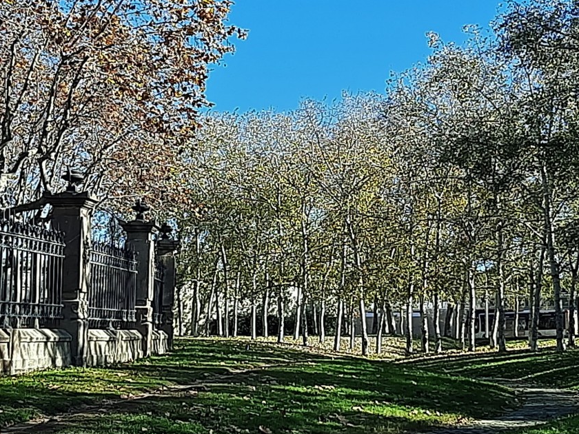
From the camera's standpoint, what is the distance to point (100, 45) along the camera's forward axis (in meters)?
18.7

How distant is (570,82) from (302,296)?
21943 mm

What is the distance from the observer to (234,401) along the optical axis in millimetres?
13470

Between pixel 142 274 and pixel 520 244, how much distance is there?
79.8ft

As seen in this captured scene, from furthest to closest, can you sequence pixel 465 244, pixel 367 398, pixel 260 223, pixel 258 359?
pixel 260 223
pixel 465 244
pixel 258 359
pixel 367 398

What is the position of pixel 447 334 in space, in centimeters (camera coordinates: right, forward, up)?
(1137, 6736, -844)

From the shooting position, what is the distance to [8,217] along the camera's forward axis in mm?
15324

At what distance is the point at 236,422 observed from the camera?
11810 millimetres

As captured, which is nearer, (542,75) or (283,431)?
(283,431)

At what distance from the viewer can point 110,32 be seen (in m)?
18.6

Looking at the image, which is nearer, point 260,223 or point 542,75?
point 542,75

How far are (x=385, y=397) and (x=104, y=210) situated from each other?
14.0 metres

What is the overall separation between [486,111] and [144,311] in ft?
65.0

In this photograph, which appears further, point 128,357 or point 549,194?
point 549,194

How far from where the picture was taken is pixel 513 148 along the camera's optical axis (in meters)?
26.8

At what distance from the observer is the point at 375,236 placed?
143 feet

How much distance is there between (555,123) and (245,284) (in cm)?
2710

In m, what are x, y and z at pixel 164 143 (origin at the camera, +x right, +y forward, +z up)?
(-3.05, 22.94, 1.79)

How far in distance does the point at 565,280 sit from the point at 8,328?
40640 millimetres

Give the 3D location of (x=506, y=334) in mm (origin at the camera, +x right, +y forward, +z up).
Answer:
(15798, 68029, -8537)

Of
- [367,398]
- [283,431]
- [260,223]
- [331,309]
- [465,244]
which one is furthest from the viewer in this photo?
[331,309]

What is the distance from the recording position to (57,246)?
55.8ft

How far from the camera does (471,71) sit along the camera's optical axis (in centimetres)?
3785
